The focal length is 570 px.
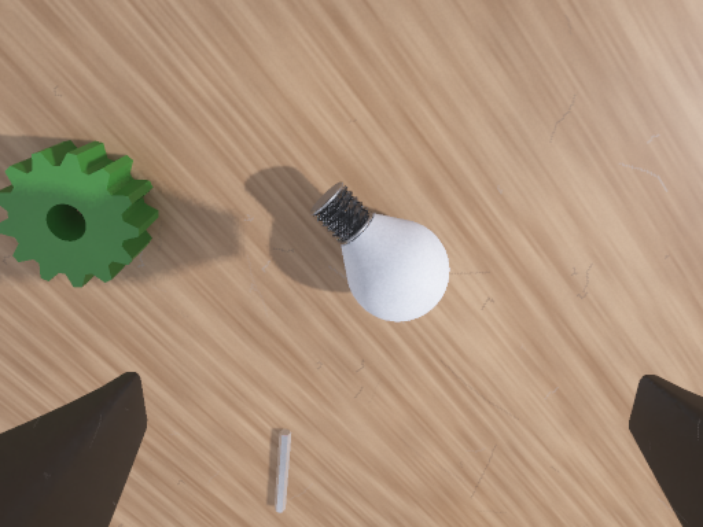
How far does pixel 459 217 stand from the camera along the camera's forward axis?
0.615ft

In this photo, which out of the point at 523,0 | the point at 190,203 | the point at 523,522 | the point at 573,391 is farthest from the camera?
the point at 523,522

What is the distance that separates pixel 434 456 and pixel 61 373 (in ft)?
0.482

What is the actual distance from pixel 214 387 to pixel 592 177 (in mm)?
153

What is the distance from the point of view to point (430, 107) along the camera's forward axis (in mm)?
174

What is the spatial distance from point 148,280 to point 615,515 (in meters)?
0.211

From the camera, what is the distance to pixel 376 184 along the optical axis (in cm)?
18.3

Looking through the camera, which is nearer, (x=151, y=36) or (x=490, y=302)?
(x=151, y=36)

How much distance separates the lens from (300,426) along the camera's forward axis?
221 mm

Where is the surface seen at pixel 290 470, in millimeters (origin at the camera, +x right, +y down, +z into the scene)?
(-25, 84, 229)

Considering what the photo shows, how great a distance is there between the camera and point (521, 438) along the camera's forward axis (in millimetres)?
222

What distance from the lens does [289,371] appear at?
0.211m

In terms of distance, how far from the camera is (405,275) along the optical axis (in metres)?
0.162

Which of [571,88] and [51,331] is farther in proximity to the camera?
[51,331]

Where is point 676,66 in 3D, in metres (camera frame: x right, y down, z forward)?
(0.097, -0.059, 0.169)

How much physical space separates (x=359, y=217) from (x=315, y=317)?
0.051 metres

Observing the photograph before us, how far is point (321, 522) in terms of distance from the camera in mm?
240
